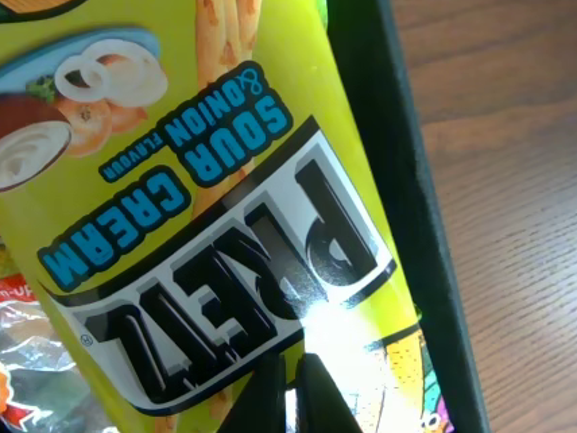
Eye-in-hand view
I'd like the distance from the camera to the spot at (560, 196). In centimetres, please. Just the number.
23.1
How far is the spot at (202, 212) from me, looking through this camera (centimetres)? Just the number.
8.7
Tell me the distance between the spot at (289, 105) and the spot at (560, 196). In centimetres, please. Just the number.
20.2
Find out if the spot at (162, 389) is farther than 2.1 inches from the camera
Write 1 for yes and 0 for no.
1
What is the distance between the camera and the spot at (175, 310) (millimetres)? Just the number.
88
